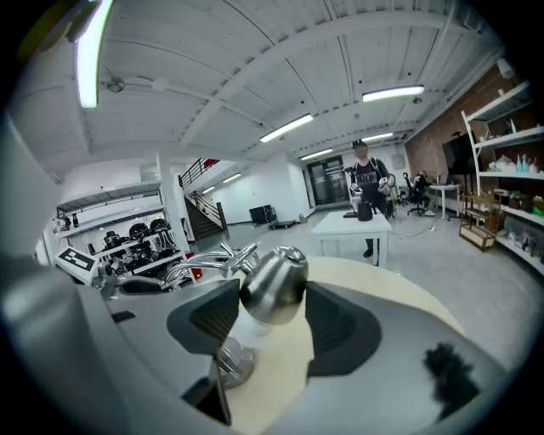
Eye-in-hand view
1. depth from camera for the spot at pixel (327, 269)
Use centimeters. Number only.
52.7
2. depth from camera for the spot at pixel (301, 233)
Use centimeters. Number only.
366.5
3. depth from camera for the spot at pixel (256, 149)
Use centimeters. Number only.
370.1
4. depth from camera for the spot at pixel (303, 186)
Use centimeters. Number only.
534.8
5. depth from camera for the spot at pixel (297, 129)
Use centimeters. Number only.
310.6
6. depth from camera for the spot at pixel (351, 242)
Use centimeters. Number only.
227.0
